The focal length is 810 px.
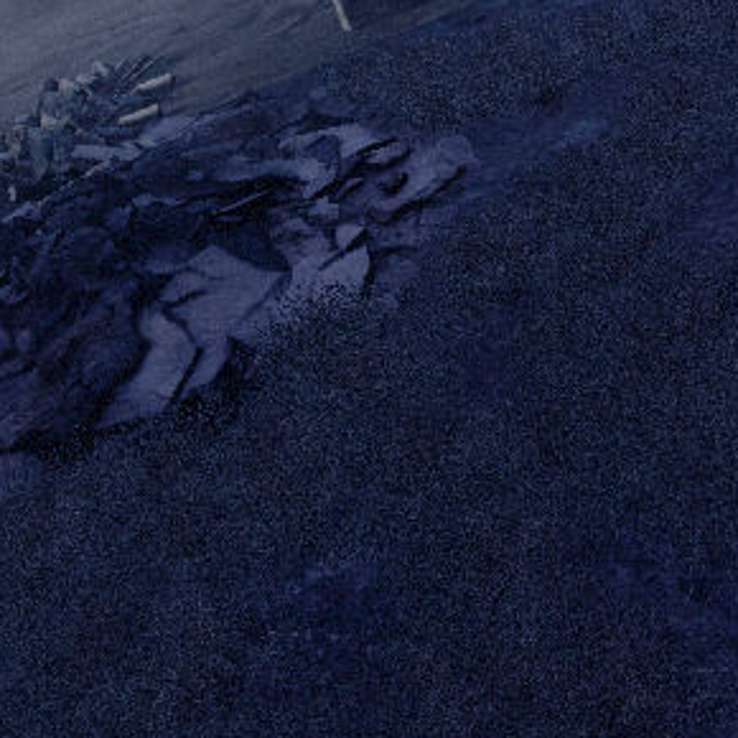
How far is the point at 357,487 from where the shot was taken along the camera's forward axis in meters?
4.66

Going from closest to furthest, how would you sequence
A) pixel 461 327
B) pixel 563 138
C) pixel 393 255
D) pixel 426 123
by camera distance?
1. pixel 461 327
2. pixel 393 255
3. pixel 563 138
4. pixel 426 123

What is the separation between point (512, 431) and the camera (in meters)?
4.54

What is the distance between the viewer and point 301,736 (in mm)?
3745

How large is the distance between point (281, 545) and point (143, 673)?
104cm

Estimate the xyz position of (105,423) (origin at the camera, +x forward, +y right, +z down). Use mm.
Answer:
(6608, -2021, 422)

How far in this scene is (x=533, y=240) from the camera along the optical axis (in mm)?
5867

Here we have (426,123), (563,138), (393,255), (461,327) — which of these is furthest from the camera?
(426,123)

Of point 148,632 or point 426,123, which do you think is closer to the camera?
point 148,632

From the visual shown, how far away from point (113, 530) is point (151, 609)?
131 centimetres

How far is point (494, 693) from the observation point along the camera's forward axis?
3.63 m

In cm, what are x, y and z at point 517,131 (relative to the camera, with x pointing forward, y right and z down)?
(807, 154, -241)

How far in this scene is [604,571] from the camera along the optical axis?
4.02 metres

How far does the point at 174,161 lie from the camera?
363 inches

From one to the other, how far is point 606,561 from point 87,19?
2491 cm

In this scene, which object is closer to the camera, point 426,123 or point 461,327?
point 461,327

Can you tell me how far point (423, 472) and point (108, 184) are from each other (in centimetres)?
622

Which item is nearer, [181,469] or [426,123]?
[181,469]

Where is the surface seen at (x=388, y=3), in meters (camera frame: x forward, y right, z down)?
(12.70, 0.36, -5.78)

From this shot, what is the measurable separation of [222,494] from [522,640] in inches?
89.5

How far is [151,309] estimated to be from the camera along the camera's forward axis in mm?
7269

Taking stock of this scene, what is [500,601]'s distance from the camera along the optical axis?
150 inches

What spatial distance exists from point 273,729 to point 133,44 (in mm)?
18241
